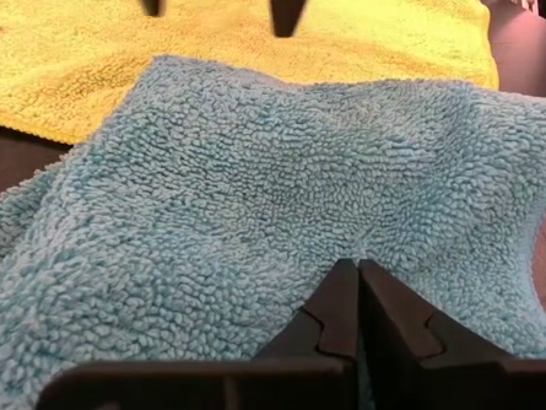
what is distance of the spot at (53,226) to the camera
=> 10.4 centimetres
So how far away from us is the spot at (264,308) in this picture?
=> 9.5 centimetres
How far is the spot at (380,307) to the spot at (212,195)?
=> 5.9 centimetres
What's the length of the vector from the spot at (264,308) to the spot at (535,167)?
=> 8.3 centimetres
